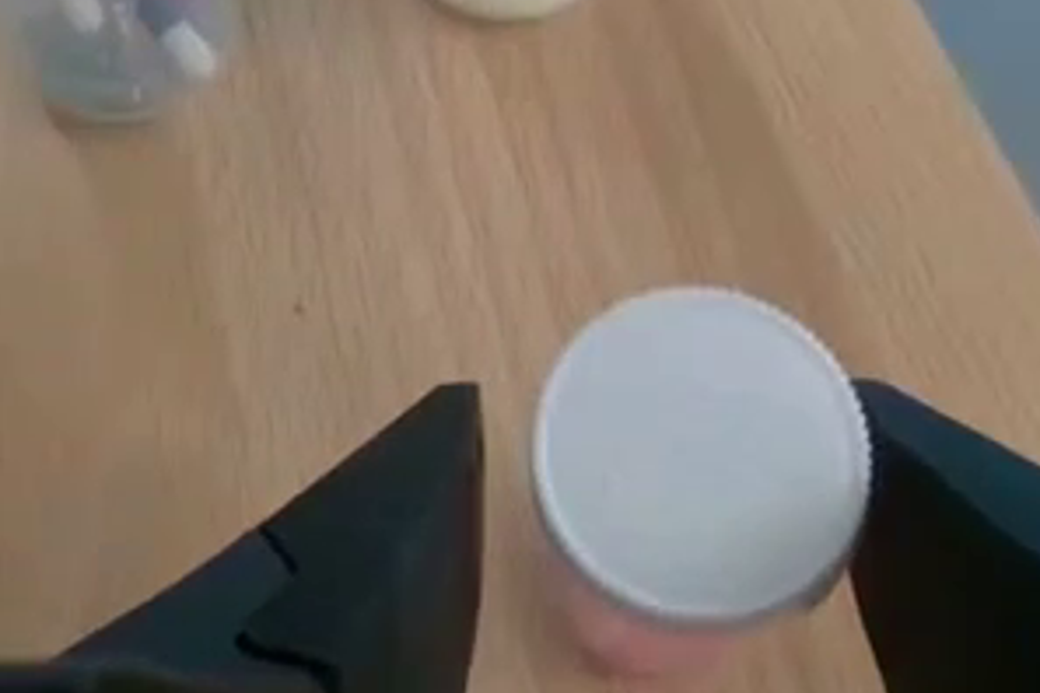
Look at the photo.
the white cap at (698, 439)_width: 2.5 cm
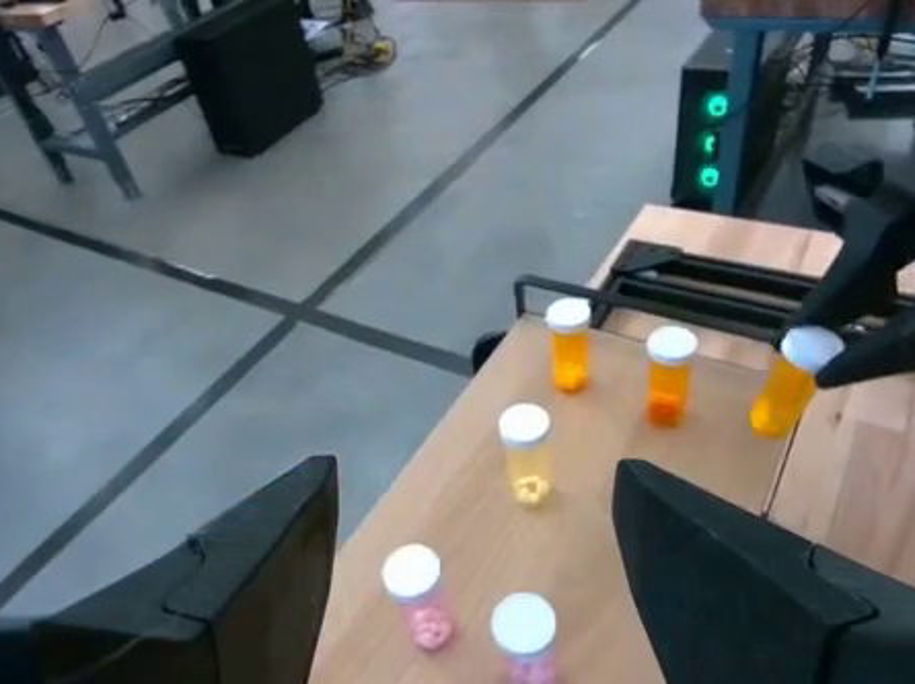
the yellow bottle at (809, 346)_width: 2.4 cm
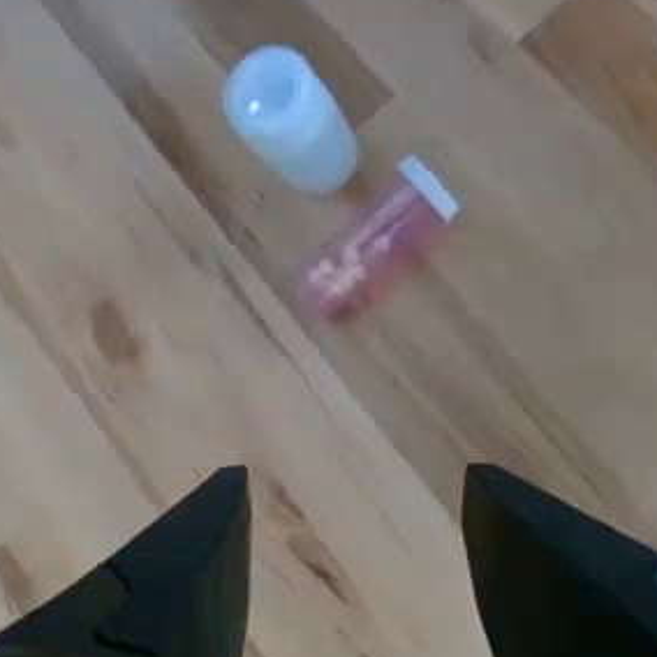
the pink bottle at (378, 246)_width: 2.7 cm
